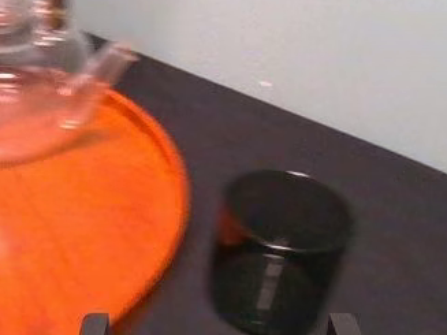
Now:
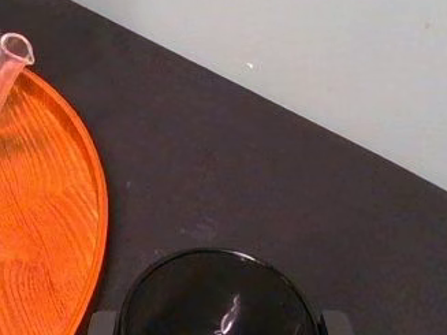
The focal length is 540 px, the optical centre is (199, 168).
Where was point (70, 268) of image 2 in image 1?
[158, 212]
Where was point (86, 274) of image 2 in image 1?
[172, 214]
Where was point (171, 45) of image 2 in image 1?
[200, 74]
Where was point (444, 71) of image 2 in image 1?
[421, 72]
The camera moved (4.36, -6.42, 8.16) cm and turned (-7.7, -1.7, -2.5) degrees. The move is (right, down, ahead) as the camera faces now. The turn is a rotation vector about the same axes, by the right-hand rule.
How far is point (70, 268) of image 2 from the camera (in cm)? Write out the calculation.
Match in image 1: (158, 212)
Lens distortion: small
Without the rotation = (158, 212) rotated by (7.7, 1.7, 2.5) degrees = (174, 138)
Parallax in y = 138 − 268 = -130 px
Pixels from centre = 138 − 168 = -30 px
Depth = (focal length × move down − pixels from centre × move ahead) / parallax = (540 × (-6.42) − (-30) × 8.16) / (-130) = (-3466.8 − (-244.8)) / (-130) = -3222 / (-130) = 24.8 cm
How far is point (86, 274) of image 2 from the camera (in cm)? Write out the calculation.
Match in image 1: (172, 214)
Lens distortion: small
Without the rotation = (172, 214) rotated by (7.7, 1.7, 2.5) degrees = (188, 140)
Parallax in y = 140 − 274 = -134 px
Pixels from centre = 140 − 168 = -28 px
Depth = (focal length × move down − pixels from centre × move ahead) / parallax = (540 × (-6.42) − (-28) × 8.16) / (-134) = (-3466.8 − (-228.48)) / (-134) = -3238.32 / (-134) = 24.2 cm
